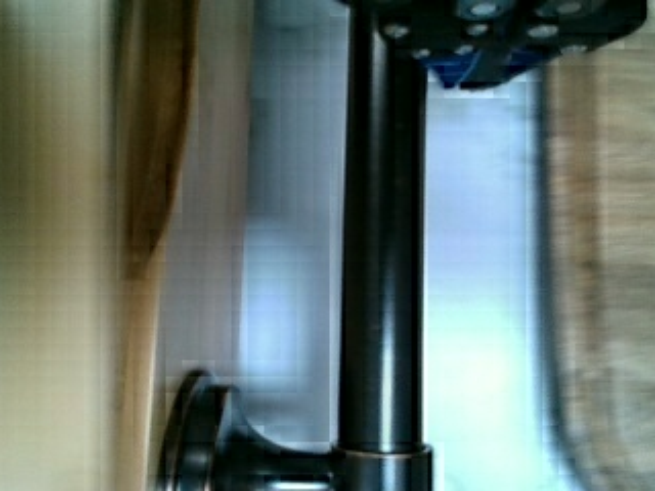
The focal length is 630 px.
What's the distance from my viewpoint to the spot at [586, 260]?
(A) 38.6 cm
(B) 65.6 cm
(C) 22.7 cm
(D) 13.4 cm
(C)
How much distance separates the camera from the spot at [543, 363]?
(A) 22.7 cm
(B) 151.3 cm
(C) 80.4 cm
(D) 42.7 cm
(A)
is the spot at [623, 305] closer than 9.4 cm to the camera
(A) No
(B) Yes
(A)
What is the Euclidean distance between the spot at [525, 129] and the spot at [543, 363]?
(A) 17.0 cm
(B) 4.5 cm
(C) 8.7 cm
(C)
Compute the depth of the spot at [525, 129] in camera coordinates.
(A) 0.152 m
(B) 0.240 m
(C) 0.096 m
(B)
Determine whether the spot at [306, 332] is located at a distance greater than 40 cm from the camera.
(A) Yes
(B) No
(B)
